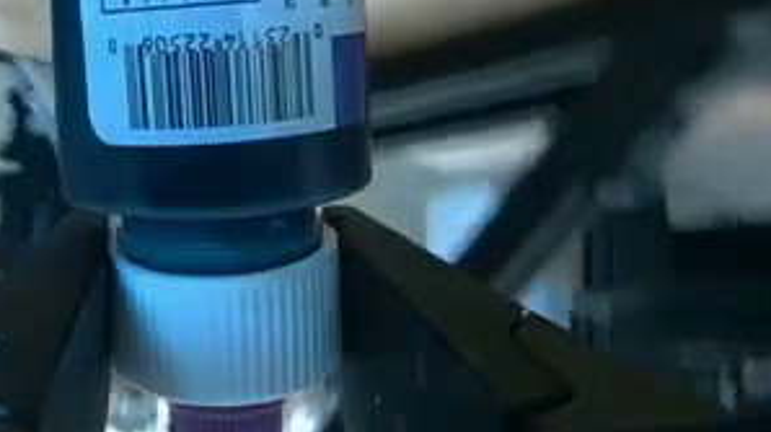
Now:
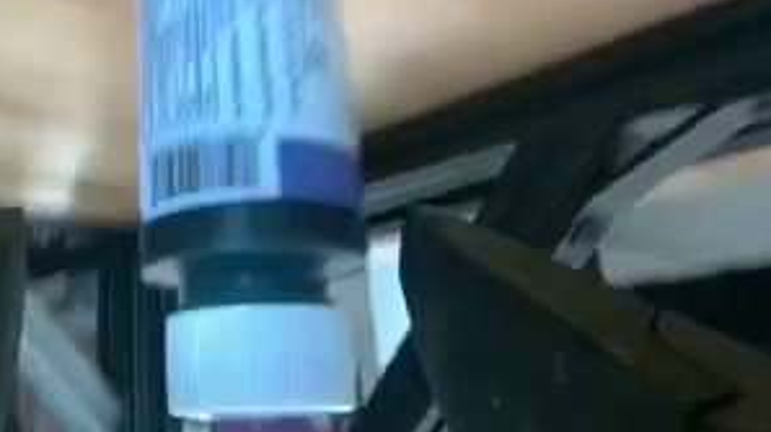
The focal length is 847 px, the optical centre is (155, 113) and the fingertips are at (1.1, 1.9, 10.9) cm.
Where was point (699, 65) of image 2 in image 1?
out of view
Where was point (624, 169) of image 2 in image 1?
[717, 79]
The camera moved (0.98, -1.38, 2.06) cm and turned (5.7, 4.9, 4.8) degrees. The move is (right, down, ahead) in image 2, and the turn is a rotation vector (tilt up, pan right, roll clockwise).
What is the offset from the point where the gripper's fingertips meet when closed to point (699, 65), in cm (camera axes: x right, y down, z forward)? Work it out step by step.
Same point in image 1: out of view, so can't triangulate
Depth by eye ≈ 21.3 cm
Right of the camera ≈ 13.9 cm
Down from the camera ≈ -1.2 cm
Offset = (right, down, depth) - fingertips = (13.9, -1.2, 21.3) - (1.1, 1.9, 10.9) = (12.8, -3.1, 10.4) cm
Would the fingertips close on that exact spot? no
